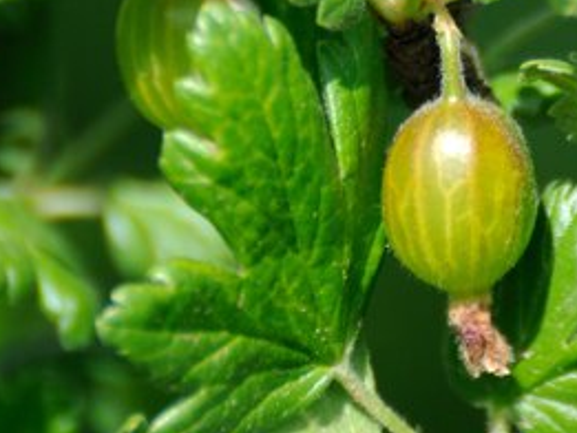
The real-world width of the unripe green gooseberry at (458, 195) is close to 1 cm.
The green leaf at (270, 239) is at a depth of 22 cm.
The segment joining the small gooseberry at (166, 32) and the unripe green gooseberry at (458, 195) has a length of 3 cm.
